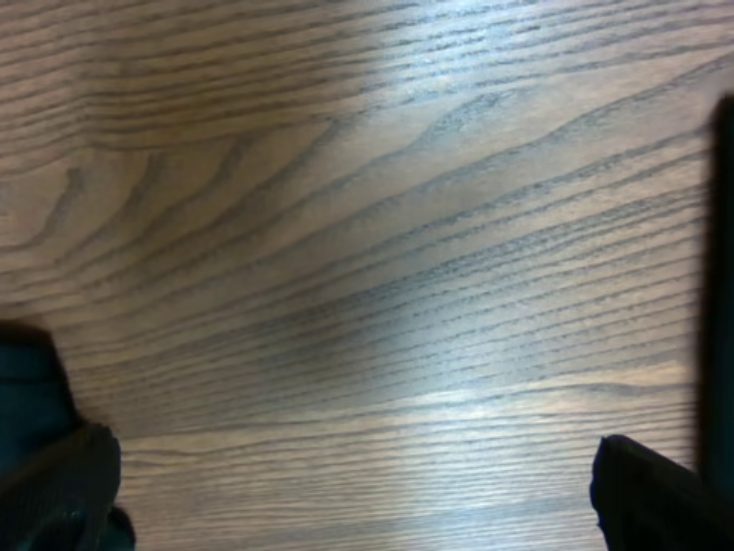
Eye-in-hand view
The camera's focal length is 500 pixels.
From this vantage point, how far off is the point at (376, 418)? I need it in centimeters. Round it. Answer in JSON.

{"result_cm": 22}

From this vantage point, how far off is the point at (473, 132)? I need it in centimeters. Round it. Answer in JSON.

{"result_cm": 17}

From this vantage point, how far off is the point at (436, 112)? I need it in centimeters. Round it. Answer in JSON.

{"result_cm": 17}

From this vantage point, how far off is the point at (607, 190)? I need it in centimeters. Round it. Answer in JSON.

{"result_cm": 18}

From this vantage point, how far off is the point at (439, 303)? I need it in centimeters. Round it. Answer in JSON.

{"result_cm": 20}

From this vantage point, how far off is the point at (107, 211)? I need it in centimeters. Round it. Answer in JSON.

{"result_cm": 18}

